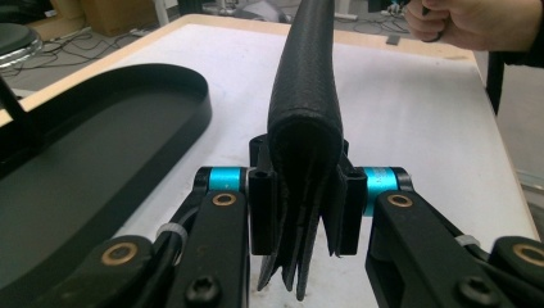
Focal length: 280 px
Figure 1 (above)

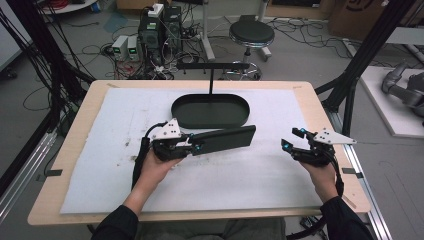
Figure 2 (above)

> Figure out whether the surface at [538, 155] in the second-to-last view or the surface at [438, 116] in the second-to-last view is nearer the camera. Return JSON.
{"estimate": "surface at [438, 116] in the second-to-last view"}
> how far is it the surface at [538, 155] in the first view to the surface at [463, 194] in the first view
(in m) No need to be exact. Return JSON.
{"estimate_m": 1.40}
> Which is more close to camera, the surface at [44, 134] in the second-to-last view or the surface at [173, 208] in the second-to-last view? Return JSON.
{"estimate": "surface at [173, 208] in the second-to-last view"}
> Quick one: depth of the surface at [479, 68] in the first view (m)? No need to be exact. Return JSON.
{"estimate_m": 0.42}
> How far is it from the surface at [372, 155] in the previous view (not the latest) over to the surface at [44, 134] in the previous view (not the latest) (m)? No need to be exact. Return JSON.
{"estimate_m": 0.33}
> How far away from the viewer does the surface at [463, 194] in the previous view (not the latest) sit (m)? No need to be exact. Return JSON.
{"estimate_m": 0.23}
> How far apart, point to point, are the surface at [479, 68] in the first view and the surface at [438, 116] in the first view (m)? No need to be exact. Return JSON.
{"estimate_m": 0.19}
